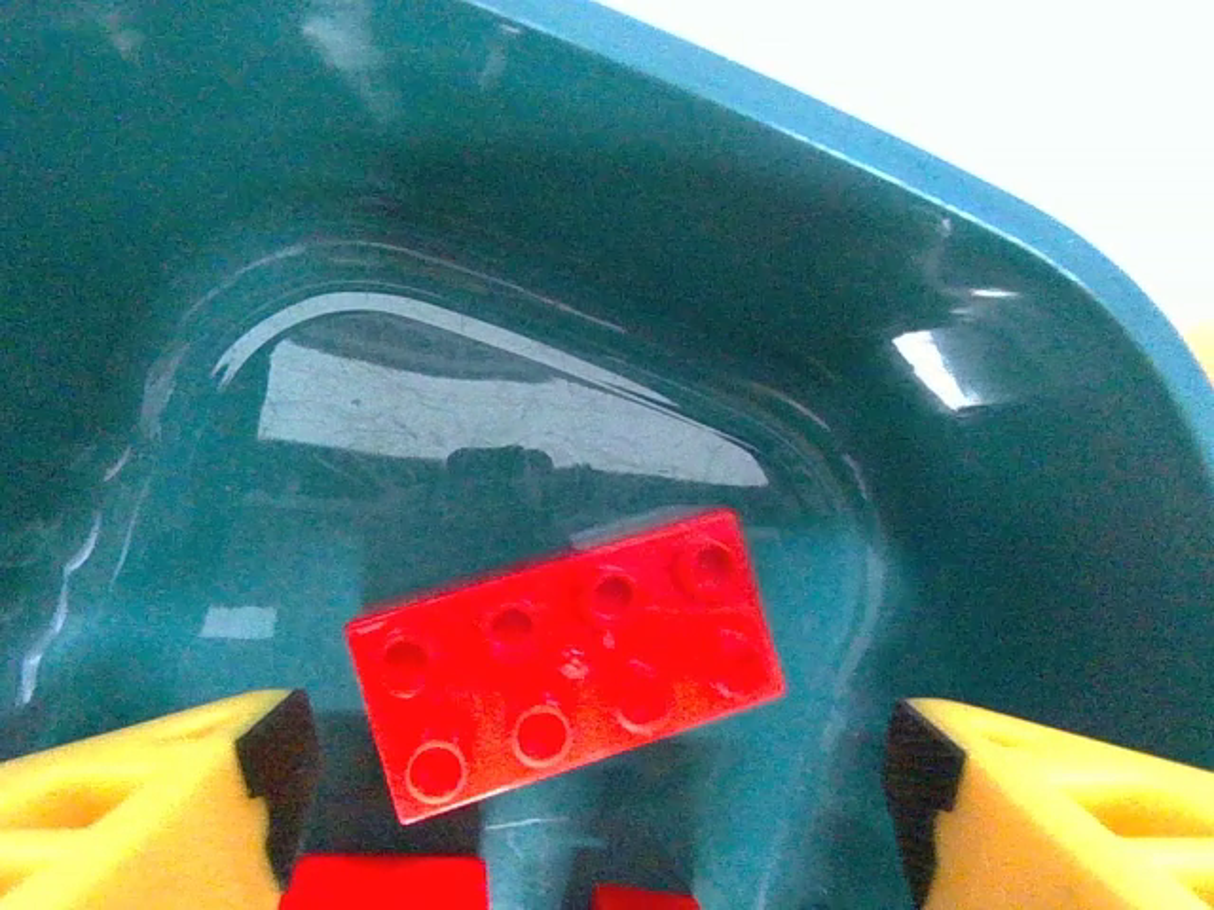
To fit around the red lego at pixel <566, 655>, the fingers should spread 3.1 cm.
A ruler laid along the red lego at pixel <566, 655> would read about 6.3 cm.
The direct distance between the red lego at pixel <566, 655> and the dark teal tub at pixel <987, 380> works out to 7.2 cm.
